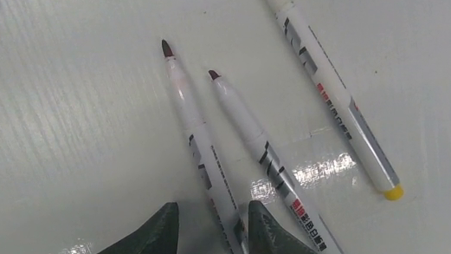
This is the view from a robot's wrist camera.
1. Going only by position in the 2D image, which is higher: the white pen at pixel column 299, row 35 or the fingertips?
the white pen at pixel column 299, row 35
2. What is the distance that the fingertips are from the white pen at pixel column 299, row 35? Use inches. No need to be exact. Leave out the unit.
3
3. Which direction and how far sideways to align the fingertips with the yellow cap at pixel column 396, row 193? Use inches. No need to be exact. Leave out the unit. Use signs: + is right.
3
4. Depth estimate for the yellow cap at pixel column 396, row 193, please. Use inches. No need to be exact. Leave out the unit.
6
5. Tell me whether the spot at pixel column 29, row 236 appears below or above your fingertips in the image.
below
